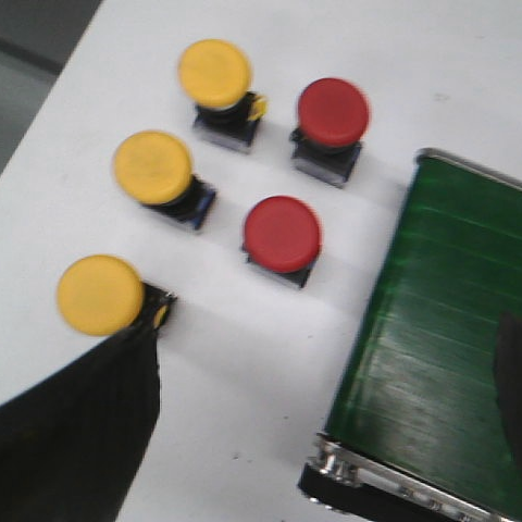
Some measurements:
For a 2 in opening, is the red button cap @ (333, 108) narrow enough?
Yes.

Can you tell how far the red button cap @ (333, 108) is from the camera?
About 10.7 in.

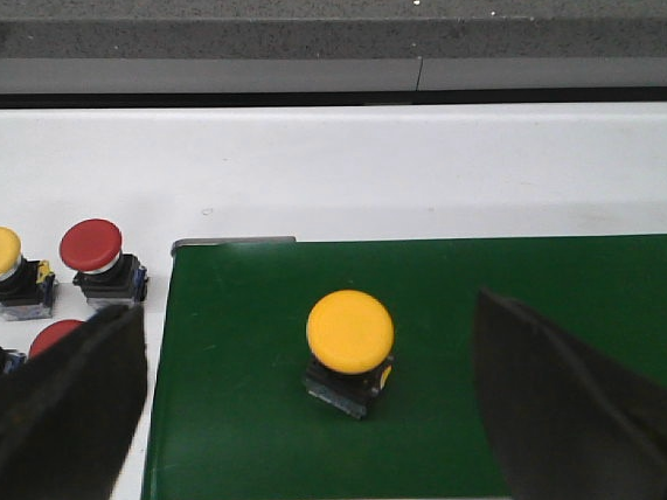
For a 1 in opening, is the yellow button @ (348, 327) narrow enough?
No.

Can you tell how far the yellow button @ (348, 327) is from the camera?
About 10.8 in.

